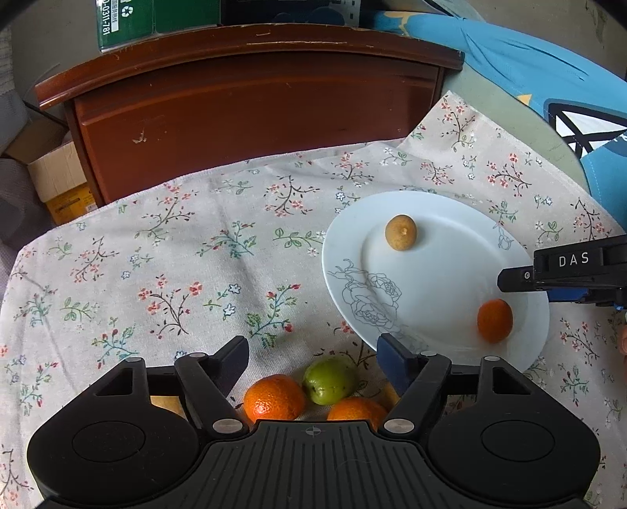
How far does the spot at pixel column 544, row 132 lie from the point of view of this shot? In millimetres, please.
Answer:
220
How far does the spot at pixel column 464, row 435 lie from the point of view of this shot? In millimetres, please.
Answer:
53
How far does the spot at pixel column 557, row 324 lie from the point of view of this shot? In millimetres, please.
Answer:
195
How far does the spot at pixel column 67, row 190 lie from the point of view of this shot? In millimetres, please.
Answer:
318
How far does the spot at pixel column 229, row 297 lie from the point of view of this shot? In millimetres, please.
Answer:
199
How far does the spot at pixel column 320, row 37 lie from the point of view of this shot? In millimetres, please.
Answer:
213
